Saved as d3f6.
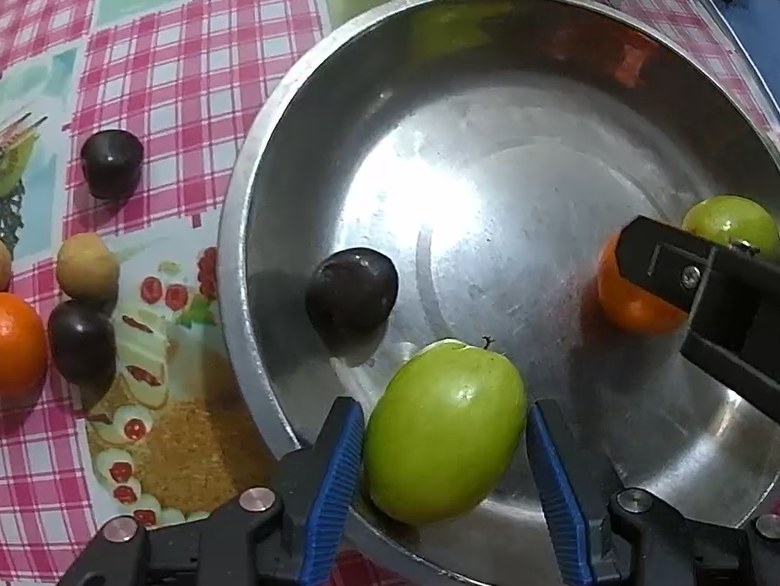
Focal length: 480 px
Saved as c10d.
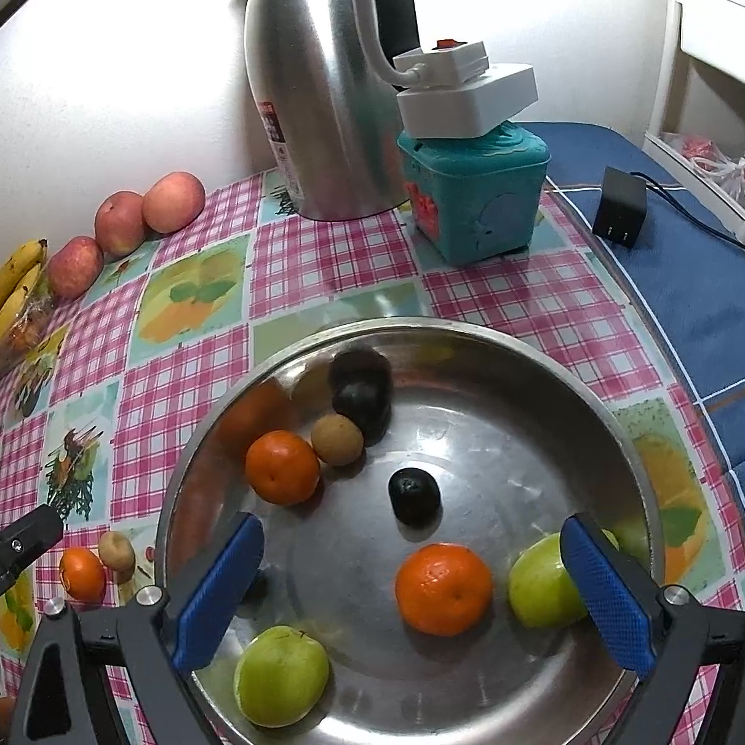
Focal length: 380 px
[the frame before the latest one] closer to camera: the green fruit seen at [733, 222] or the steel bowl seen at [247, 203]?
Pretty sure it's the steel bowl.
